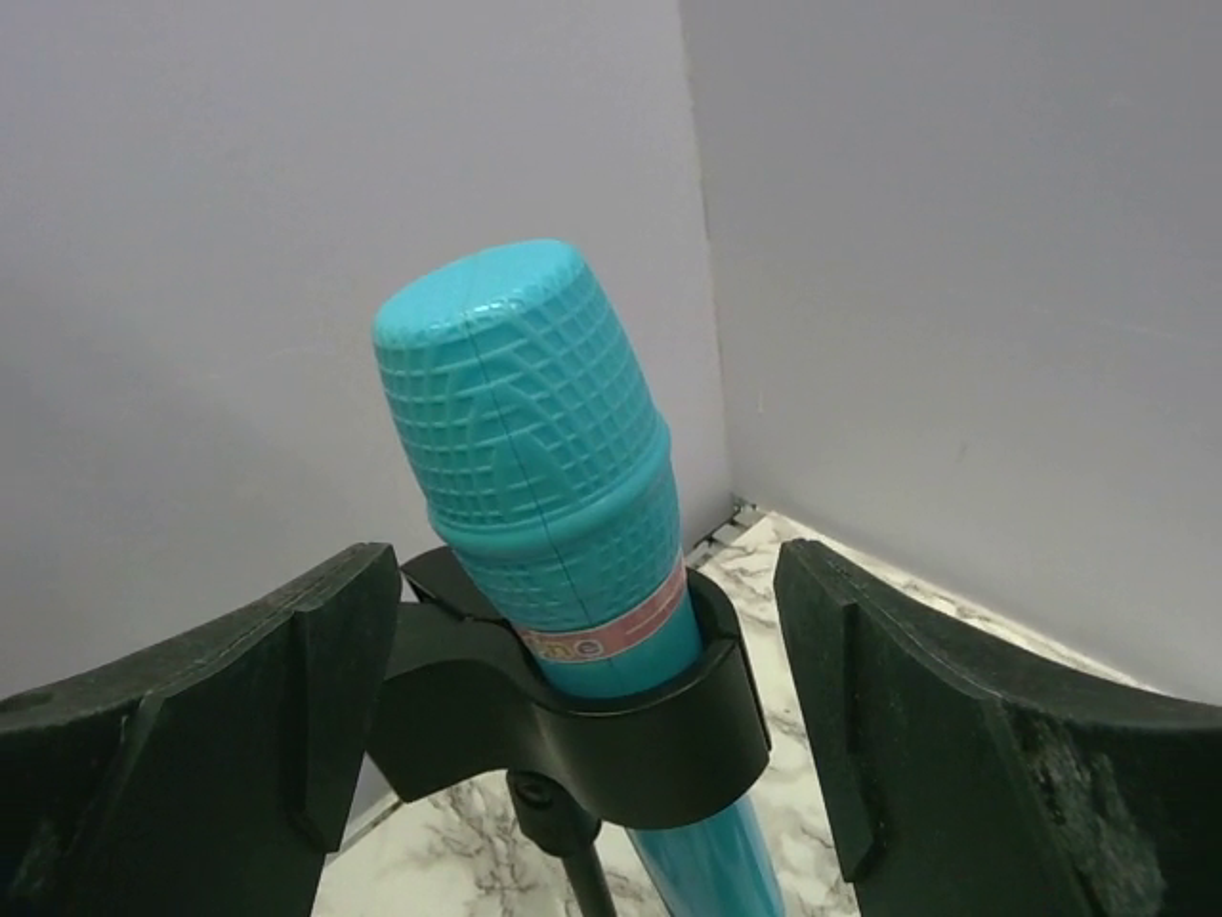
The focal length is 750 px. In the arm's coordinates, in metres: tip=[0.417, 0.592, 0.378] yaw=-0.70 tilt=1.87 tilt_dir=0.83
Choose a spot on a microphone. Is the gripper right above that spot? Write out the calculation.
Microphone: at (527, 421)
Where the gripper would land: (585, 561)
Gap right in the picture ≈ -0.001 m
Gap up in the picture ≈ -0.019 m (measured in the arm's xy plane; from this camera angle, the point appears above the landing spot)
Picture right, in the arm's axes = (cos(yaw), sin(yaw)) = (cos(-0.70), sin(-0.70)) = (0.765, -0.644)
Picture up, in the arm's axes = (-sin(yaw), cos(yaw)) = (0.644, 0.765)
Move = gap right · picture right + gap up · picture up = -0.001 · (0.765, -0.644) + (-0.019) · (0.644, 0.765) = (-0.013, -0.014) m
Target = tip + move = (0.417, 0.592) + (-0.013, -0.014) = (0.404, 0.578) m
Distance to move = √((-0.013)² + (-0.014)²) = 0.019 m
Lined up (within 0.02 m)? 0.019 < 0.02, so yes
